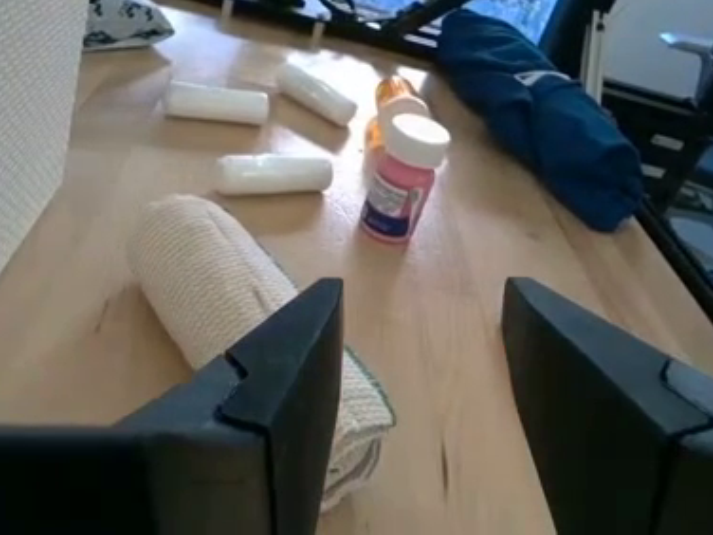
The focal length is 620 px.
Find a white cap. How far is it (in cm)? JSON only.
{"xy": [416, 137], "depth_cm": 37.8}
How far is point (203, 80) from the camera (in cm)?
55.2
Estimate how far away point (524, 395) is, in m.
0.092
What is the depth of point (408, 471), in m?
0.273
